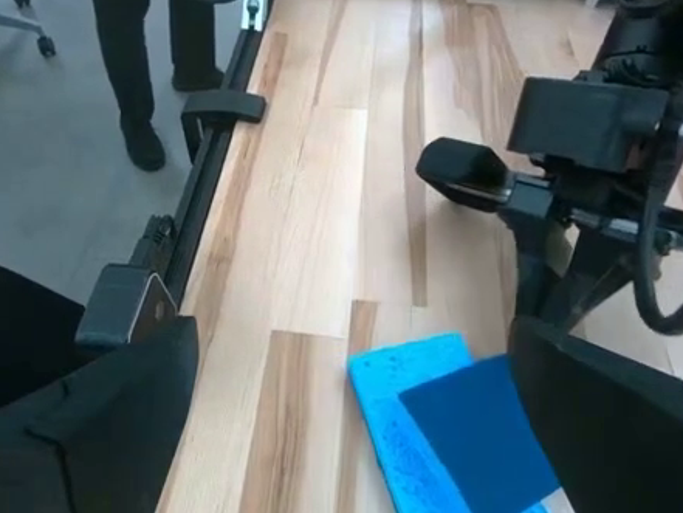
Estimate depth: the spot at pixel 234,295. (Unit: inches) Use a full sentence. The distance from the camera to the spot at pixel 234,295 is 11.9 inches.
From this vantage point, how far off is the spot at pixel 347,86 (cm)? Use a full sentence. The spot at pixel 347,86 appears at a camera distance of 42.2 centimeters.
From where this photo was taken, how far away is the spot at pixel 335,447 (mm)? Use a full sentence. Looking through the camera, the spot at pixel 335,447 is about 256 millimeters away.
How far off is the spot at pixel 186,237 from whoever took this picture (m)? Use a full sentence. The spot at pixel 186,237 appears at a camera distance of 0.323 meters.
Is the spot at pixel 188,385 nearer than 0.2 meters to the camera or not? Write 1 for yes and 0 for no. 1
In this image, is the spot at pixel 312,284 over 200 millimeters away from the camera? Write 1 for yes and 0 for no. 1
